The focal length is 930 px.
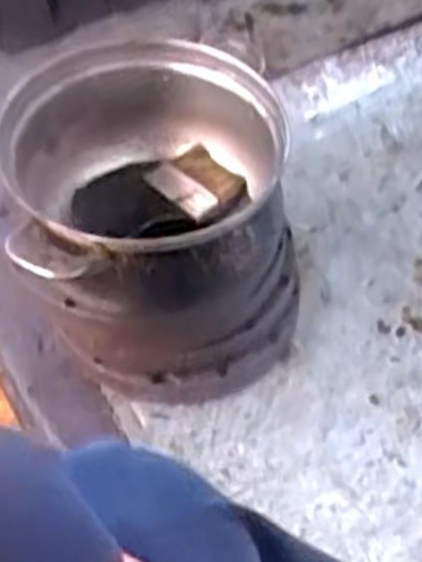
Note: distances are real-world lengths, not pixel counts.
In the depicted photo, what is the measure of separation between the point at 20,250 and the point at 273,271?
0.228m

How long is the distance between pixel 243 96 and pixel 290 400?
11.92 inches

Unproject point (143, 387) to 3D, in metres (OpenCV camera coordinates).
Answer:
(-0.067, 0.107, 0.935)

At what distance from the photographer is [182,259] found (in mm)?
738

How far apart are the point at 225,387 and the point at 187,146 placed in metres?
0.236

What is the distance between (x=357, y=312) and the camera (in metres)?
1.006

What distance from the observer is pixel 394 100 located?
1130 mm

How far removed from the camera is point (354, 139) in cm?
111.6

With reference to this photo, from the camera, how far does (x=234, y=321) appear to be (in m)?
0.870

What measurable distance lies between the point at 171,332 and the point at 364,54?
1.581 ft

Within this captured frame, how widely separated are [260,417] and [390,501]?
161mm

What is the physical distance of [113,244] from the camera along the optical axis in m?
0.727

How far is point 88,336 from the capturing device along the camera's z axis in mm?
890

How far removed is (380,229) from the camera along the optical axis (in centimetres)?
106.6

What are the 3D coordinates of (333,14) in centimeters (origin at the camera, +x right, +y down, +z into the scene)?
(16.5, -34.6, 128.2)

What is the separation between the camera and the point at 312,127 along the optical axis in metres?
1.142

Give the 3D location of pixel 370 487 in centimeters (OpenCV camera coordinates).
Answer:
(15.2, 19.7, 86.8)
